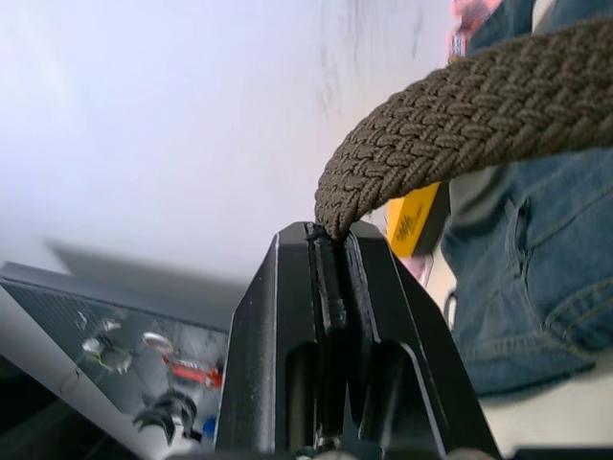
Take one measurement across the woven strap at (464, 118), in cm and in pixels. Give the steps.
True size ≈ 2.0 cm
Edges: (447, 67), (481, 168)
Size in the image = √((481 − 447)² + (168 − 67)²) = 107 px
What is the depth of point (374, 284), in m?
0.065
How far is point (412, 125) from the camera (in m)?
0.070
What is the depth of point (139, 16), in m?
0.615
